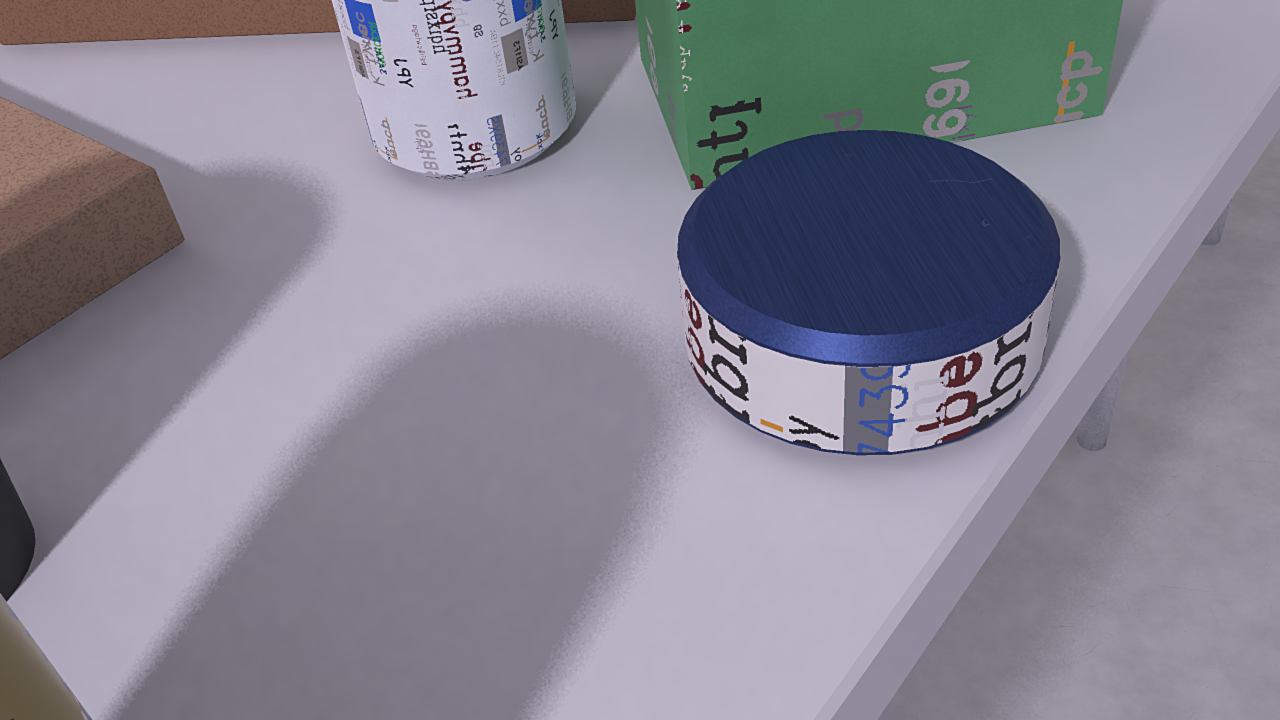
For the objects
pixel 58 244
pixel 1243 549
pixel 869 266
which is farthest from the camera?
pixel 1243 549

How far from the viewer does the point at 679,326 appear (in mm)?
306

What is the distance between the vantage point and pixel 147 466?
0.287 metres

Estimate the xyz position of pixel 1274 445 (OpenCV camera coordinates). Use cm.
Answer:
(62.0, 8.4, 118.9)

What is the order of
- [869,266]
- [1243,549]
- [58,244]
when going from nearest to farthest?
[869,266] < [58,244] < [1243,549]

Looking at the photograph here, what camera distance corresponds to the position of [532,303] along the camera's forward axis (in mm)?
319

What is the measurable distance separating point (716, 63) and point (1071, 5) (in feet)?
0.325

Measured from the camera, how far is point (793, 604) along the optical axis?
0.790ft

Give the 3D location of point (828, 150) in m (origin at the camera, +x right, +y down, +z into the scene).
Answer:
(0.046, -0.051, 0.296)

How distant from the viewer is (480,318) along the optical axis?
1.037 feet

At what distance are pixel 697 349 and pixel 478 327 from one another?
0.066 meters

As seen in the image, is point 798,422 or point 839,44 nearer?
point 798,422

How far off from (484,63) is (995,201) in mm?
145

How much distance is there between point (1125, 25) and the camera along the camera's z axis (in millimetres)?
396

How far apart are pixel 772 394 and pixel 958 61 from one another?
0.132 meters

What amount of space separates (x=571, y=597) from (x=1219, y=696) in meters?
0.924

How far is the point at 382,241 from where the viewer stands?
0.346 metres

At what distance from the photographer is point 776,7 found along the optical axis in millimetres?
316

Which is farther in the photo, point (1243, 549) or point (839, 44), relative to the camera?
point (1243, 549)

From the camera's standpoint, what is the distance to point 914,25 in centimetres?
32.7

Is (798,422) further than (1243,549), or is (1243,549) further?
(1243,549)

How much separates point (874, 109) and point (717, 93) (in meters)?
0.047

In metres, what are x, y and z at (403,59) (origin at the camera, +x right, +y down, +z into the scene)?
(-0.065, -0.082, 0.333)
